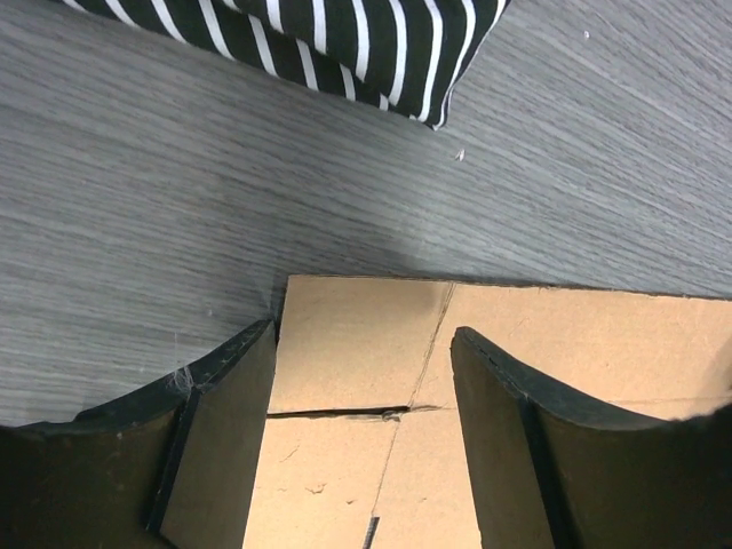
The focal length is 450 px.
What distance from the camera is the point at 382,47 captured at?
9.6 centimetres

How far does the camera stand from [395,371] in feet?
0.56

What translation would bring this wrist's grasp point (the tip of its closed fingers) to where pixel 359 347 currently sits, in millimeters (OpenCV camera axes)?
(0, 8, 12)

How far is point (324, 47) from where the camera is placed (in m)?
0.09

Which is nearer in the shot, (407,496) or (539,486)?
(539,486)

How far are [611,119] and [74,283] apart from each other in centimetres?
17.9

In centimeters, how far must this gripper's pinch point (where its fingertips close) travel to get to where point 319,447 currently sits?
5.9

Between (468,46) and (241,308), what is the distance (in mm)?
99

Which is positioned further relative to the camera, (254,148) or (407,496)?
(407,496)

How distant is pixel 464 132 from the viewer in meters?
0.14

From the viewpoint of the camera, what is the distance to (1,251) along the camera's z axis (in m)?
0.12

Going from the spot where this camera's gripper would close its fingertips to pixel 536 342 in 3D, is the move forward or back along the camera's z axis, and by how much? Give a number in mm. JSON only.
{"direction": "forward", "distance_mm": 37}

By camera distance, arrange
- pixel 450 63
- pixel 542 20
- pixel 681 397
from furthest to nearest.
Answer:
pixel 681 397 → pixel 542 20 → pixel 450 63

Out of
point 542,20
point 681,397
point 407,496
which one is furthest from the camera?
point 681,397

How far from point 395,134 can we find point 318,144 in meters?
0.02

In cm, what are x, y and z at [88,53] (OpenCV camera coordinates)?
(-6.6, -5.3, 10.5)

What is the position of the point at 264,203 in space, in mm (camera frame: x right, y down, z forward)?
(-30, -22, 132)

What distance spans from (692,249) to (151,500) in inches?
8.67

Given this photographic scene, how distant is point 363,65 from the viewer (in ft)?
0.32

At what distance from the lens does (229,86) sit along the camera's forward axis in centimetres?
11.6

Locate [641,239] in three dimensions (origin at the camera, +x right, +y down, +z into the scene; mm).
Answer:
(112, -15, 181)

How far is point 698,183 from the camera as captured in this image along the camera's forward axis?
178 millimetres

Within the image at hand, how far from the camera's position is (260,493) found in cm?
17.8

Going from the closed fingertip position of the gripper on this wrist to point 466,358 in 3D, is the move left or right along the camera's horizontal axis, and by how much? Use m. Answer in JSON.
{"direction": "right", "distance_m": 0.030}

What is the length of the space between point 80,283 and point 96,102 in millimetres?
50
